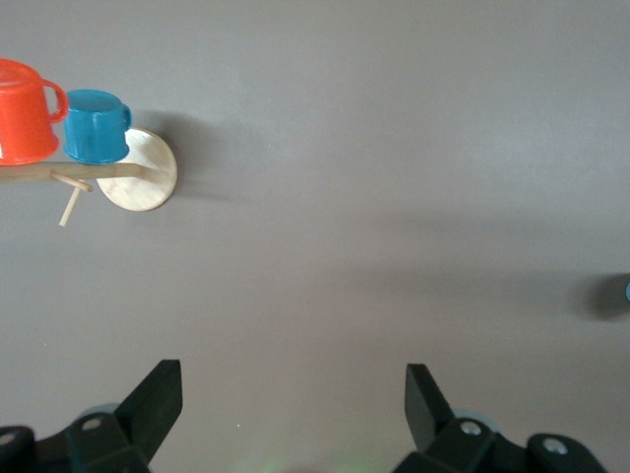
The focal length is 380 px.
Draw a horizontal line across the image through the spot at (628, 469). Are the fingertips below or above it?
Above
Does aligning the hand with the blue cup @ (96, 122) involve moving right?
No
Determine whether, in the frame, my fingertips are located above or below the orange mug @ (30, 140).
Below
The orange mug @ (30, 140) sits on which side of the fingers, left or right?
left
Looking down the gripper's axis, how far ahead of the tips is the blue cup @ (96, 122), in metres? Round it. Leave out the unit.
0.30
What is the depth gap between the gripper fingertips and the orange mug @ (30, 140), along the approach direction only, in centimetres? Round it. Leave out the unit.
19
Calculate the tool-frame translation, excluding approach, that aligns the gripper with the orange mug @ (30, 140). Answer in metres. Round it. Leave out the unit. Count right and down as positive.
(-0.25, -0.14)
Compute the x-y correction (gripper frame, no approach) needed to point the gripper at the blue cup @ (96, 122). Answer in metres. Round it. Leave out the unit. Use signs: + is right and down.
(-0.25, -0.18)
